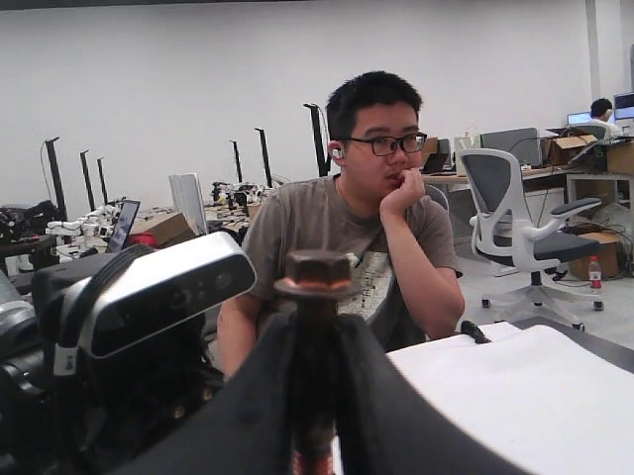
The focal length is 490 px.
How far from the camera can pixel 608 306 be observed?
2727 mm

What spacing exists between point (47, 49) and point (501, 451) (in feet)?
14.472

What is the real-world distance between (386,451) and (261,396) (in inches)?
0.93

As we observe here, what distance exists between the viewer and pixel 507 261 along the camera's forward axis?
2630 millimetres

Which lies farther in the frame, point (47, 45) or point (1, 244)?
point (47, 45)

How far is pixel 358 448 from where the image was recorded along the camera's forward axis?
0.269 feet

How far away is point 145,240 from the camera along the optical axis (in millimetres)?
2076

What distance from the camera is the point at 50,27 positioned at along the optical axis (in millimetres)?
3888

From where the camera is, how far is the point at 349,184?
3.040 ft

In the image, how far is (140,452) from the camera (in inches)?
7.96

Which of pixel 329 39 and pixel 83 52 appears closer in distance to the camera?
pixel 83 52

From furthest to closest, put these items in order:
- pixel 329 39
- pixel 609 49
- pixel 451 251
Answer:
pixel 609 49, pixel 329 39, pixel 451 251

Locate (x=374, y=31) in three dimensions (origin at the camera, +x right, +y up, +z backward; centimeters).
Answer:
(54.6, 178.0, -469.8)

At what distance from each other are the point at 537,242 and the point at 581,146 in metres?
1.271

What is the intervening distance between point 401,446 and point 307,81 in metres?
4.652

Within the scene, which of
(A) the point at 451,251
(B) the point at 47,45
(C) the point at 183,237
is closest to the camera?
(A) the point at 451,251

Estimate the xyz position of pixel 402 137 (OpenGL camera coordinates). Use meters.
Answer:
(0.149, 0.139, -0.856)

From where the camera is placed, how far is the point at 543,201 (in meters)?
3.679

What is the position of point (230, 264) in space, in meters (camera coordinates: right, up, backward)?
(-0.038, -0.021, -0.206)

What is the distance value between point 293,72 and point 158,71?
1.192 meters

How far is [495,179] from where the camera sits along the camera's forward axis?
2593mm

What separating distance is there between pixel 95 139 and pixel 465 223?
3.498 meters

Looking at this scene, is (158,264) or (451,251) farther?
(451,251)
